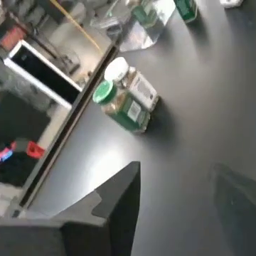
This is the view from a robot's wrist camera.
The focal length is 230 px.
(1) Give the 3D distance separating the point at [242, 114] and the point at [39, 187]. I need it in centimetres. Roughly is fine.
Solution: 48 cm
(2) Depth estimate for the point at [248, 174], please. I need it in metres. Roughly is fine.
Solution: 0.27 m
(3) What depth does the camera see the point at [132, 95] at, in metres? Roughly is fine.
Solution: 0.41 m
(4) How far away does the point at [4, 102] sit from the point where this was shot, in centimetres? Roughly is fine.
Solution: 255 cm
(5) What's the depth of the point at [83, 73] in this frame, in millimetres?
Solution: 3091 mm
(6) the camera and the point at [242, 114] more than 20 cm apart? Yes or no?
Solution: yes
